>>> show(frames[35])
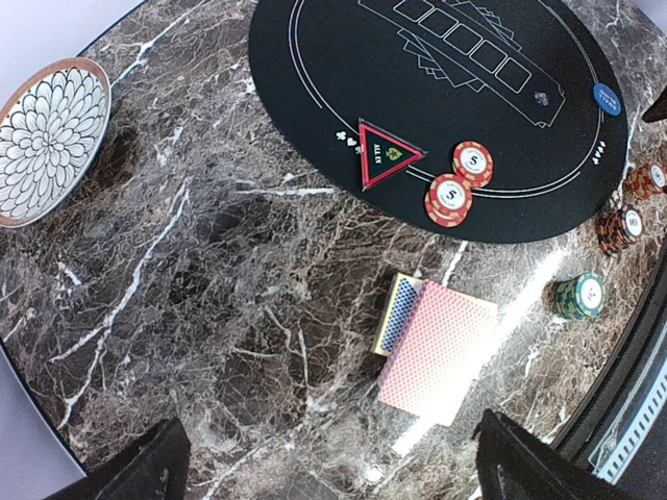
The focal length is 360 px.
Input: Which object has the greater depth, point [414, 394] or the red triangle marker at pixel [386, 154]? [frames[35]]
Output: the red triangle marker at pixel [386, 154]
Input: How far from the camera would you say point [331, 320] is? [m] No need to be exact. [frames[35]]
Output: around 0.29m
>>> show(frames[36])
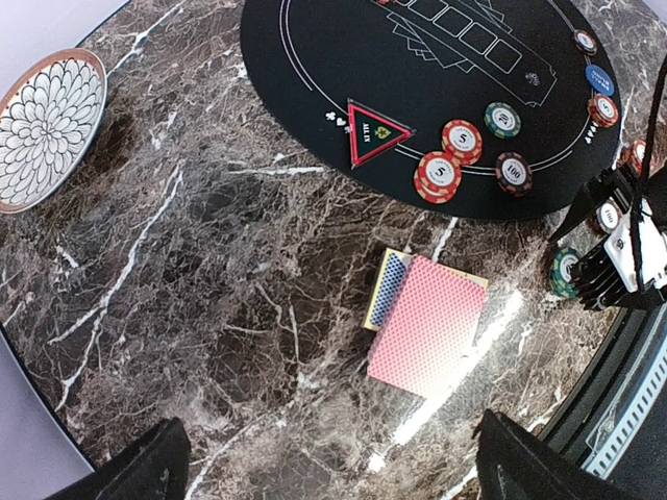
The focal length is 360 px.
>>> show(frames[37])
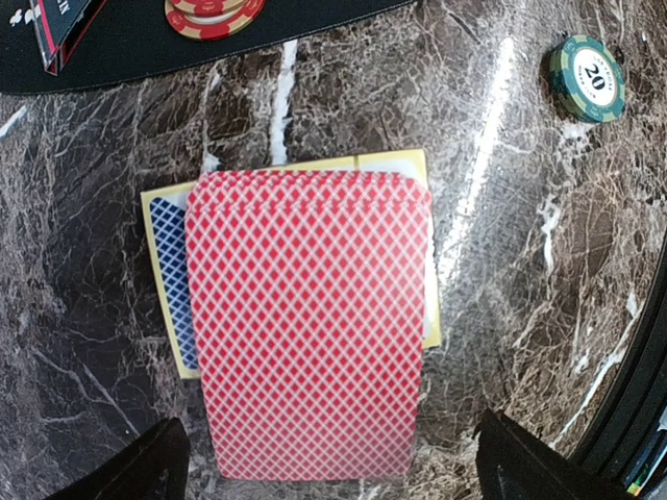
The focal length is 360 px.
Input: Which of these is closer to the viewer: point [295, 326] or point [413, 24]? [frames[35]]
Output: point [295, 326]
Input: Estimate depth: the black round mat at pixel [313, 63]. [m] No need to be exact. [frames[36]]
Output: around 0.33m
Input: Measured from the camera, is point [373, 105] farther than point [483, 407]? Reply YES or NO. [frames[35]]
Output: YES
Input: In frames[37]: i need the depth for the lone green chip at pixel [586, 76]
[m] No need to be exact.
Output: around 0.11m
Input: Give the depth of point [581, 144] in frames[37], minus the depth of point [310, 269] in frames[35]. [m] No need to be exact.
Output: -0.17m
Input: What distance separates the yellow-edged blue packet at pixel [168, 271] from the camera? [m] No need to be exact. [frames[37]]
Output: around 0.11m
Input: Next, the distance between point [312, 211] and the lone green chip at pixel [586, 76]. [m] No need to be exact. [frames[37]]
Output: around 0.13m
